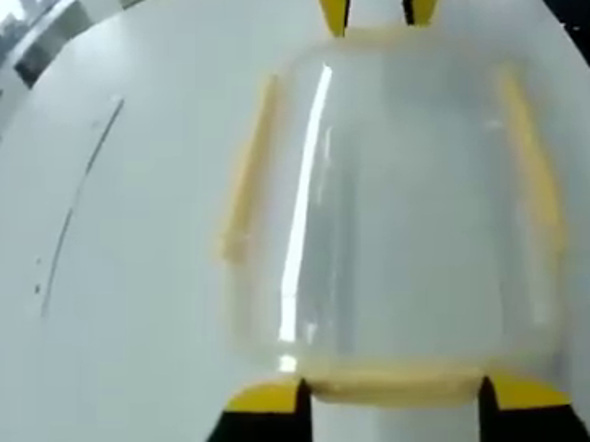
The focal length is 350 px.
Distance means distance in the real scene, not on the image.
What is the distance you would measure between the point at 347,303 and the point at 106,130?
1.274ft

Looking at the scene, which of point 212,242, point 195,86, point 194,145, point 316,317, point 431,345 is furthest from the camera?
point 195,86

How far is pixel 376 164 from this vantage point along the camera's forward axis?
24.3cm

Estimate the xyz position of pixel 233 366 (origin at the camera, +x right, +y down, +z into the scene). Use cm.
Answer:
(-4.5, 9.2, 20.7)

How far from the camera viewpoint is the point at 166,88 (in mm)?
392

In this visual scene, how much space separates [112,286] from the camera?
0.27 metres

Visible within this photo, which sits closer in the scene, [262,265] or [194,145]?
[262,265]

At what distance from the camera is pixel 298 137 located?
27.8cm

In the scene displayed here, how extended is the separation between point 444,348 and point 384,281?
0.06 m

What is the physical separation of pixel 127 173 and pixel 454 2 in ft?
1.41

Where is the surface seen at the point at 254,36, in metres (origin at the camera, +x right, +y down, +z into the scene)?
(-0.065, -0.231, 0.391)

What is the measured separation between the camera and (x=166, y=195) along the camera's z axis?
29.6 cm

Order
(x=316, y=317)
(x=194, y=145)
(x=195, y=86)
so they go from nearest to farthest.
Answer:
(x=316, y=317)
(x=194, y=145)
(x=195, y=86)

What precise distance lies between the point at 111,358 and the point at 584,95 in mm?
480

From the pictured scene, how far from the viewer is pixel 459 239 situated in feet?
0.65

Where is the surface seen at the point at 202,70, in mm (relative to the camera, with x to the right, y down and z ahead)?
(-124, -180, 384)

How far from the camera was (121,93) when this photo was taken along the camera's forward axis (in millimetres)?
438

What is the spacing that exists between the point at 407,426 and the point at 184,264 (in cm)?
19.1

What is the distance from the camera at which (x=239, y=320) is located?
22.0 cm

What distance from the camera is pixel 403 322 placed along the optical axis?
186 millimetres

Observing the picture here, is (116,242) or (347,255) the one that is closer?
(347,255)

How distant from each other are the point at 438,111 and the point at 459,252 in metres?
0.12

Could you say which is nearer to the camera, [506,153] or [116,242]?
[506,153]
